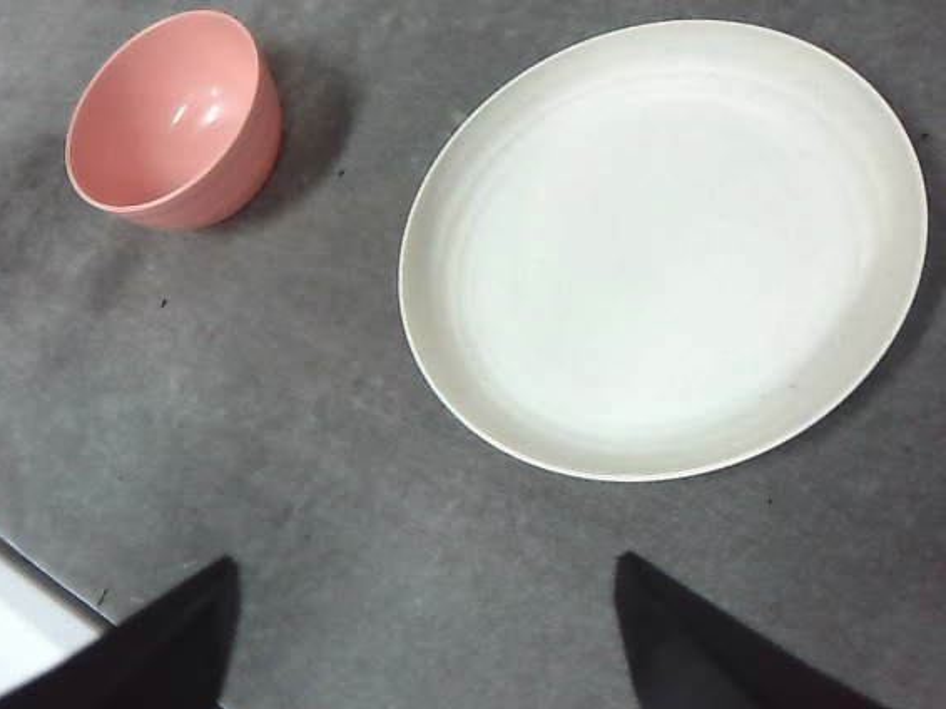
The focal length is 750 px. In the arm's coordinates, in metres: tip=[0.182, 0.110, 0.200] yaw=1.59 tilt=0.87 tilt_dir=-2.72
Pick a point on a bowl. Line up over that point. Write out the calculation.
Bowl: pixel (179, 117)
Spot straight below the gripper: (630, 665)
Gap right in the picture ≈ -0.236 m
Gap up in the picture ≈ 0.319 m
Picture right, in the arm's axes = (cos(yaw), sin(yaw)) = (cos(1.59), sin(1.59)) = (-0.019, 1.000)
Picture up, in the arm's axes = (-sin(yaw), cos(yaw)) = (-1.000, -0.019)
Move = gap right * picture right + gap up * picture up = -0.236 * (-0.019, 1.000) + 0.319 * (-1.000, -0.019) = (-0.315, -0.242) m
Target = tip + move = (0.182, 0.110) + (-0.315, -0.242) = (-0.133, -0.132) m
Length of the move = sqrt((-0.315)^2 + (-0.242)^2) = 0.397 m
Lined up before the move (within 0.02 m)? 0.397 >= 0.02, so no
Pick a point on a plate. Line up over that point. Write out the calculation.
Plate: pixel (662, 248)
Spot straight below the gripper: (630, 665)
Gap right in the picture ≈ 0.031 m
Gap up in the picture ≈ 0.166 m
Picture right, in the arm's axes = (cos(yaw), sin(yaw)) = (cos(1.59), sin(1.59)) = (-0.019, 1.000)
Picture up, in the arm's axes = (-sin(yaw), cos(yaw)) = (-1.000, -0.019)
Move = gap right * picture right + gap up * picture up = 0.031 * (-0.019, 1.000) + 0.166 * (-1.000, -0.019) = (-0.167, 0.028) m
Target = tip + move = (0.182, 0.110) + (-0.167, 0.028) = (0.015, 0.138) m
Length of the move = sqrt((-0.167)^2 + 0.028^2) = 0.169 m
Lined up before the move (within 0.02 m)? 0.169 >= 0.02, so no
